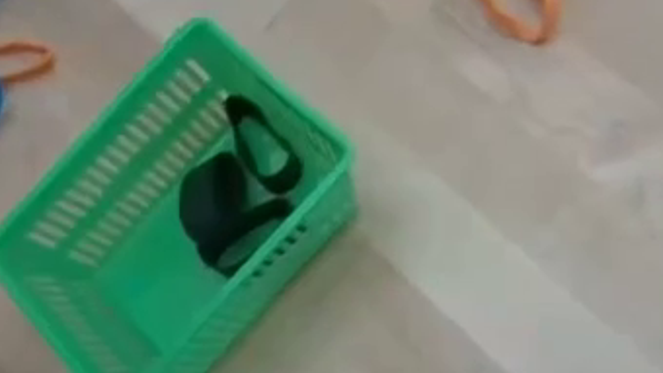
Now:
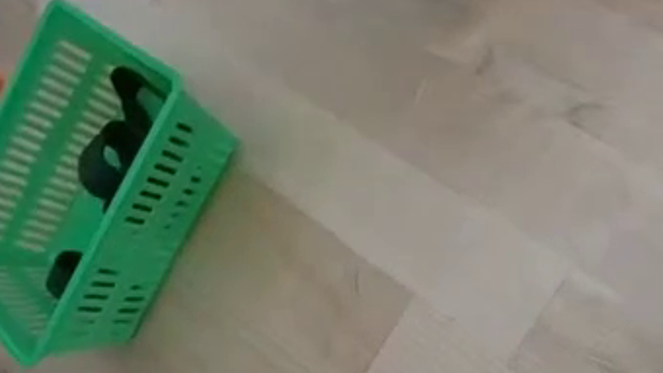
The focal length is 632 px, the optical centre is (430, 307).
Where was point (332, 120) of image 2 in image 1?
[466, 209]
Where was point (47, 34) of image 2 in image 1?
[178, 50]
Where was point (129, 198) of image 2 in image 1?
[264, 256]
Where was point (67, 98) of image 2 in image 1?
[171, 116]
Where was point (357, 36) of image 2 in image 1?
[504, 133]
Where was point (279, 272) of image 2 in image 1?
[387, 349]
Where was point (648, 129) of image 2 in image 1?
out of view
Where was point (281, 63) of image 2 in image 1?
[415, 137]
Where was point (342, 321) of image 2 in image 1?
out of view
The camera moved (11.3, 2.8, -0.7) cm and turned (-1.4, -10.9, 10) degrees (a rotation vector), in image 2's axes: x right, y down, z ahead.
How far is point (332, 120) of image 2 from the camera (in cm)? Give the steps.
Match in image 1: (466, 209)
Lens distortion: small
With the camera's turn undone = (466, 209) rotated by (1.4, 10.9, -10) degrees = (569, 175)
Parallax in x = 569 - 332 = 237 px
Pixels from centre = 569 - 430 = 139 px
Depth = (focal length * move right - pixels from centre * move ahead) / parallax = (632 * 11.3 - 139 * (-0.7)) / 237 = (7141.6 - (-97.3)) / 237 = 7238.9 / 237 = 30.5 cm
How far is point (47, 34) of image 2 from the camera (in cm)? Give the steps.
Match in image 1: (178, 50)
Lens distortion: small
With the camera's turn undone = (178, 50) rotated by (1.4, 10.9, -10) degrees = (268, 83)
Parallax in x = 268 - 47 = 221 px
Pixels from centre = 268 - 430 = -162 px
Depth = (focal length * move right - pixels from centre * move ahead) / parallax = (632 * 11.3 - (-162) * (-0.7)) / 221 = (7141.6 - 113.4) / 221 = 7028.2 / 221 = 31.8 cm
